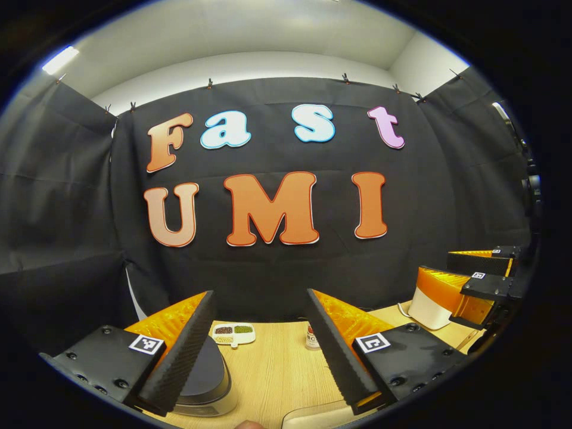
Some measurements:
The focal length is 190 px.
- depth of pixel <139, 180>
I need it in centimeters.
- ~78.5 cm
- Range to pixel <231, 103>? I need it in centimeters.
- ~78.9 cm
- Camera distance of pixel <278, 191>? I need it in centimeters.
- ~73.8 cm
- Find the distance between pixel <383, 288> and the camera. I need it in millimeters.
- ~723 mm
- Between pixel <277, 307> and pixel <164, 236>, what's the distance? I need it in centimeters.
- ~64.6 cm
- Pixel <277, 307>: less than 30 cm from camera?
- no
